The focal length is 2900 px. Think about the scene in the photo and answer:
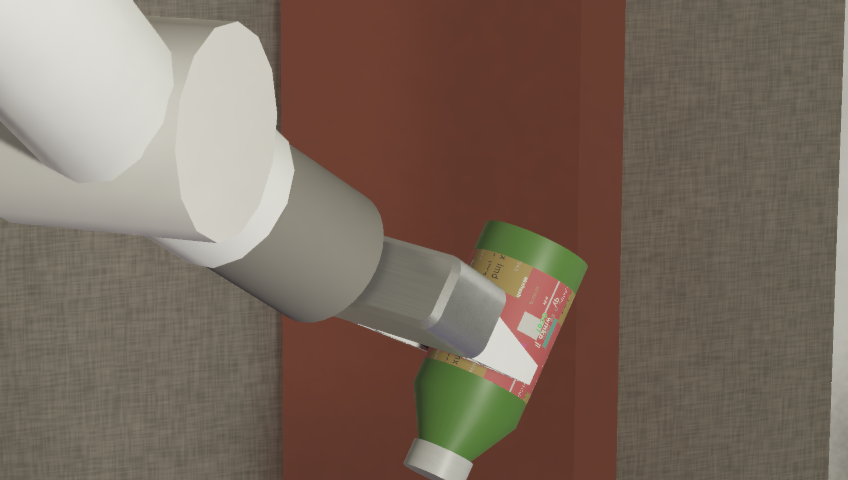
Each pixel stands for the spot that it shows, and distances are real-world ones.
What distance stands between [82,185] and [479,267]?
0.881 feet

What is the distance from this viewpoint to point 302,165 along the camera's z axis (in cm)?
122.3

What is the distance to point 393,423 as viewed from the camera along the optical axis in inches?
155.83

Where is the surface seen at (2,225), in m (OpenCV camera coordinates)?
(-0.573, -0.020, 3.949)

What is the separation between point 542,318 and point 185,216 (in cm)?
26.4

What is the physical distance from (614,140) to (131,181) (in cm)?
264.0

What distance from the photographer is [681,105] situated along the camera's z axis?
4.312 m

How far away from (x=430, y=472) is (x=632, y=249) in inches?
118.31

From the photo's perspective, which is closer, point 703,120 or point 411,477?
point 411,477

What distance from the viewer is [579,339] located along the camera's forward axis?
3.745 meters

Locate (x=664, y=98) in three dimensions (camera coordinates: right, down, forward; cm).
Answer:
(35.6, -21.0, 429.9)

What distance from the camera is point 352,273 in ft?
4.084

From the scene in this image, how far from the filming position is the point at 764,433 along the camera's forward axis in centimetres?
448.0

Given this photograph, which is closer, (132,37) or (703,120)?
(132,37)

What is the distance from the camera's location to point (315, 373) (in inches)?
158.82

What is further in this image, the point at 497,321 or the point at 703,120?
the point at 703,120

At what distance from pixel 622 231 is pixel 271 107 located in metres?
3.145

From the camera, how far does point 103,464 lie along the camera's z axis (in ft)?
13.364

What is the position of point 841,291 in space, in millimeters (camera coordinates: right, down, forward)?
(249, 31, 1729)

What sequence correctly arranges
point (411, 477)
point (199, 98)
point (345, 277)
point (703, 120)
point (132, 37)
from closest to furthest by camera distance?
1. point (132, 37)
2. point (199, 98)
3. point (345, 277)
4. point (411, 477)
5. point (703, 120)

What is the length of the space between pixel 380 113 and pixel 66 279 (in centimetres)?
50.2

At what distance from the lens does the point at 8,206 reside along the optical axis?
1.170m

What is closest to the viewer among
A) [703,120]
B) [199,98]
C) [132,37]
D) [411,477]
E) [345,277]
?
[132,37]
